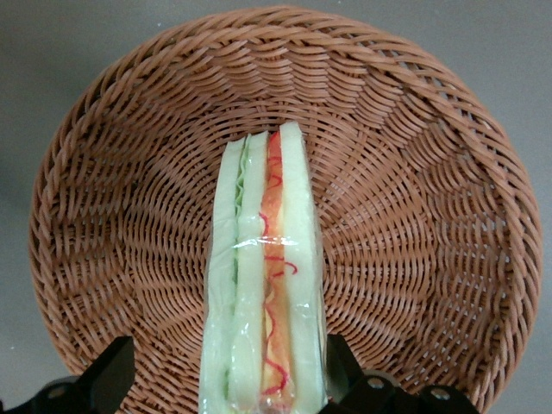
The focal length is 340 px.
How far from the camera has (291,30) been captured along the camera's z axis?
6.28 inches

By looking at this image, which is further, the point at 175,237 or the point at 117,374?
the point at 175,237

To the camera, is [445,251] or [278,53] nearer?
[278,53]

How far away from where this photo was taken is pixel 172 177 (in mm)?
225

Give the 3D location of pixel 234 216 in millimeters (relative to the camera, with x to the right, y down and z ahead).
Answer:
(-21, 3, 162)

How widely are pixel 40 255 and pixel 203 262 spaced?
9.8 centimetres

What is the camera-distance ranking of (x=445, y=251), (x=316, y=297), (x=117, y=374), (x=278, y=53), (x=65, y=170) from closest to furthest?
(x=117, y=374) → (x=316, y=297) → (x=278, y=53) → (x=65, y=170) → (x=445, y=251)

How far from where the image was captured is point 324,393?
129 millimetres

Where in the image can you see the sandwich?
(263,285)

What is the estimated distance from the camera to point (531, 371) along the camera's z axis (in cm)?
24.6

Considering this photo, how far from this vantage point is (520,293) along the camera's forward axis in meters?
0.172

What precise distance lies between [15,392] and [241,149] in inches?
11.89

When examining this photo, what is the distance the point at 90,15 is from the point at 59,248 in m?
0.155

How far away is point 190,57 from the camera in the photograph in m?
0.172

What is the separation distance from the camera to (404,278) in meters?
0.223

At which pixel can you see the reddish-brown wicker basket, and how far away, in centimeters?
(414,216), 21.6 centimeters

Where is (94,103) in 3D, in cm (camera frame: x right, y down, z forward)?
(-9.7, -5.7, 17.6)

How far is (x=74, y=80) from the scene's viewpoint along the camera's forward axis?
23.2 cm

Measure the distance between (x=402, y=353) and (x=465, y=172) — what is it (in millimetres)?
135
